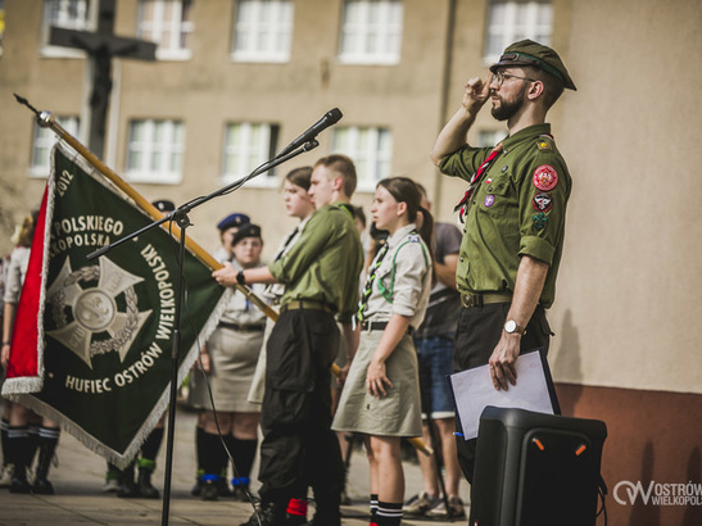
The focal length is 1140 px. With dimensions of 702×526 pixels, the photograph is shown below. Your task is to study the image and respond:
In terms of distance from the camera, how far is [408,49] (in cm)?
2726

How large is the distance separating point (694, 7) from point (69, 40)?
8875mm

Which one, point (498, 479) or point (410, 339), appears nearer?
point (498, 479)

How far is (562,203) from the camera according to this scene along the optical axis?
15.1 ft

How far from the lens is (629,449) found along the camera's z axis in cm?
601

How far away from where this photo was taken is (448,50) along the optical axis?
27.1m

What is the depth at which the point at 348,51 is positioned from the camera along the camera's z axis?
28016mm

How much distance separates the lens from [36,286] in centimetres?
669

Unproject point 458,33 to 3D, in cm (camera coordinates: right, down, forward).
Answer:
(257, -546, 2715)

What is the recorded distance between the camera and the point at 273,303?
7593mm

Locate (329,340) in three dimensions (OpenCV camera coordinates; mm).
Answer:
(-123, 438, 6413)

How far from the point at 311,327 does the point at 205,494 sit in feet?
6.58

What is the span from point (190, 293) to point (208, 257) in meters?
0.42

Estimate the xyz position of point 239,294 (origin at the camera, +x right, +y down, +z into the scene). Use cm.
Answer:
(-81, 23, 829)

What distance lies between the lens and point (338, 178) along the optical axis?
22.1ft

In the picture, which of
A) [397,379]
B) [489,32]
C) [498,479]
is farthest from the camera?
[489,32]

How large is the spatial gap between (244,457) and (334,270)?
213cm

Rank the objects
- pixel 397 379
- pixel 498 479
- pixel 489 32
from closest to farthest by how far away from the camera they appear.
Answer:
pixel 498 479 < pixel 397 379 < pixel 489 32

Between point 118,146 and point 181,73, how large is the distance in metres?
2.47

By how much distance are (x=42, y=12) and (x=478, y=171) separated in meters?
27.8

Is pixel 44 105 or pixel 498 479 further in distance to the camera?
pixel 44 105

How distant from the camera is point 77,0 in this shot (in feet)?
100
